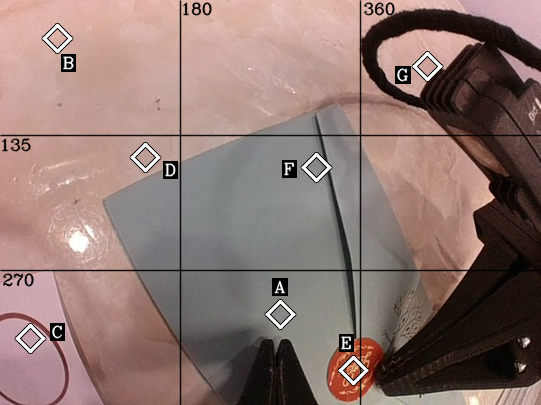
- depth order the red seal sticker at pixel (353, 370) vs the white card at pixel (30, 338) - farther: The red seal sticker.
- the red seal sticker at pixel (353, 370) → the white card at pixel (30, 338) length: 4.9 in.
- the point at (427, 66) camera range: 8.0 in.
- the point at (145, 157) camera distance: 3.7 in.
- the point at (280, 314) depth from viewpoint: 4.1 in.
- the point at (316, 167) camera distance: 4.9 in.
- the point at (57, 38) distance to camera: 3.4 in.
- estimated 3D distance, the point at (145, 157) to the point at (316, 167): 2.7 in.
